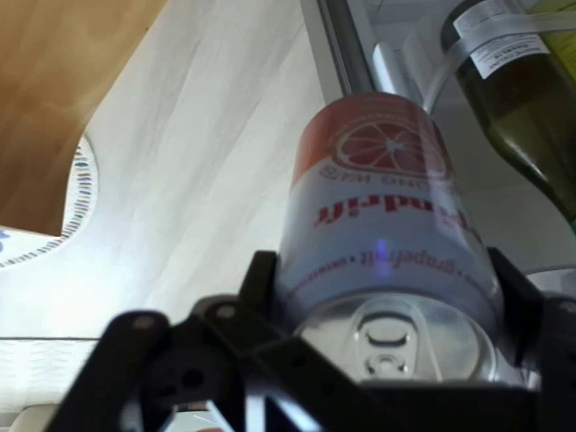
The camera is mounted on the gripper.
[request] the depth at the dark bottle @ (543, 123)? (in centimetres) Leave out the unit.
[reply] 39.9
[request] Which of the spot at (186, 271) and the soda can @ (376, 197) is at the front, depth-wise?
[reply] soda can @ (376, 197)
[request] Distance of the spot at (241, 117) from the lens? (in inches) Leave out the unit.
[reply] 59.2
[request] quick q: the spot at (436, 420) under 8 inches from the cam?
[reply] yes
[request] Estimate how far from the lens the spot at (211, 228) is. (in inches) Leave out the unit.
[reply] 77.6
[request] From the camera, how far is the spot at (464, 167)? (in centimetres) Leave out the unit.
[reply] 50.1
